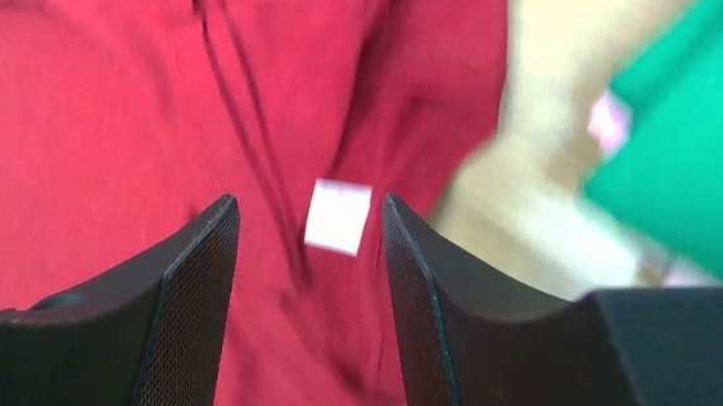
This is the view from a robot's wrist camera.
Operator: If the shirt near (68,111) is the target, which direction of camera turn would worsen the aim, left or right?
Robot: right
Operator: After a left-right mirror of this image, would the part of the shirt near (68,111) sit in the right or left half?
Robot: right
